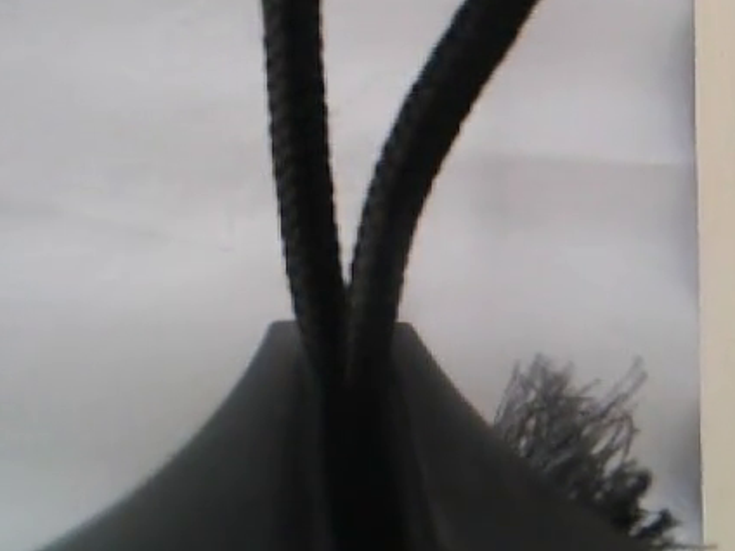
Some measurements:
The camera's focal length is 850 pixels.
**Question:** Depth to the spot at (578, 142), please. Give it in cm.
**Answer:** 48.1 cm.

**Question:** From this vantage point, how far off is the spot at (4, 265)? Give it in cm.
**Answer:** 45.8 cm.

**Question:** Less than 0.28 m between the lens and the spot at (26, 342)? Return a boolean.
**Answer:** False

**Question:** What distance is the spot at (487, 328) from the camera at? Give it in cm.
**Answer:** 46.7 cm.

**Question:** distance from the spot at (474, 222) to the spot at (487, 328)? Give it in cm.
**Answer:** 5.8 cm.

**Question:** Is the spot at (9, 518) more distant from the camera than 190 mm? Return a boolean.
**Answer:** True

